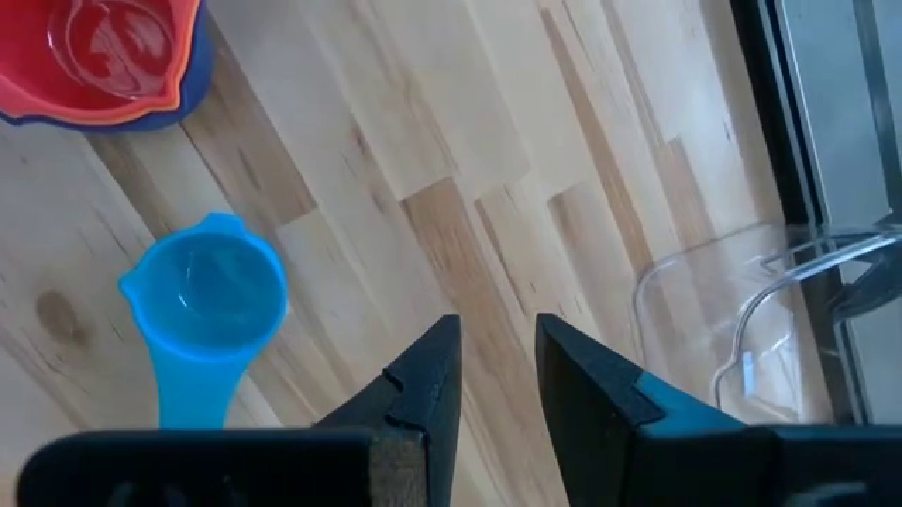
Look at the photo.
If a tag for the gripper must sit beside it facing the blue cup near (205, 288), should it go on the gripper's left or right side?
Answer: Left.
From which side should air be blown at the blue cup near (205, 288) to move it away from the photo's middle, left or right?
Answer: Right.
